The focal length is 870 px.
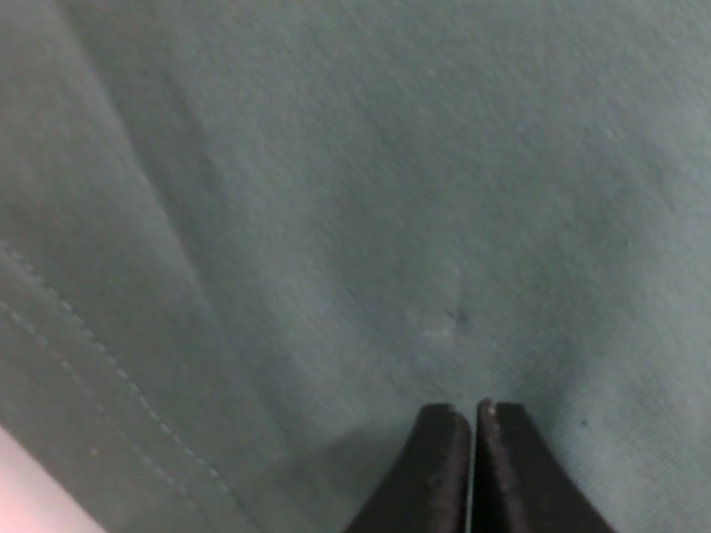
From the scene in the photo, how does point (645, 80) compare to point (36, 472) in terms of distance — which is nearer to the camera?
point (645, 80)

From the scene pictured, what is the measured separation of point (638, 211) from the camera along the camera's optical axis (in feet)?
0.38

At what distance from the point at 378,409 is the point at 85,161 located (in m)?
0.05

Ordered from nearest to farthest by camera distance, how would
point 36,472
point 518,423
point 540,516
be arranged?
point 540,516 < point 518,423 < point 36,472

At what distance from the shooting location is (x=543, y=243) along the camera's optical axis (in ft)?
0.39

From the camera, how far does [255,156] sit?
119 mm

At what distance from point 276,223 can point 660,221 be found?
53 millimetres

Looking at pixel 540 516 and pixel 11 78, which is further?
pixel 11 78

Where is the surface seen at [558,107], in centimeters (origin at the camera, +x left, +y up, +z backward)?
(-2.7, 2.1, -11.5)

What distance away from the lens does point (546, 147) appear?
11.6cm

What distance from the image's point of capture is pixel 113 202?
0.407ft

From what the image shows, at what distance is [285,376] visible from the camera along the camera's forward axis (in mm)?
127

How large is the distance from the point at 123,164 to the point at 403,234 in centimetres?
3.9

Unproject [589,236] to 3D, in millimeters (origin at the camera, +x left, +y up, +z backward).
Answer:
(-32, 4, -117)

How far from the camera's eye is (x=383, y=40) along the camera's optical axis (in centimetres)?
11.5

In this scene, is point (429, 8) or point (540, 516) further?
point (429, 8)

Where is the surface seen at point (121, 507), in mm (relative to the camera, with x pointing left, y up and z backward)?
(33, -35, -132)

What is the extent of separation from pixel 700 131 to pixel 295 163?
55 millimetres

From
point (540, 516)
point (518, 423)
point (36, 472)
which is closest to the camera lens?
point (540, 516)

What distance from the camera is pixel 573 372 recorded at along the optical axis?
12.0 centimetres

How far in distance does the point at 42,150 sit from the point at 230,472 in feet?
0.17

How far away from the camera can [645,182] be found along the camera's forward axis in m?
0.12
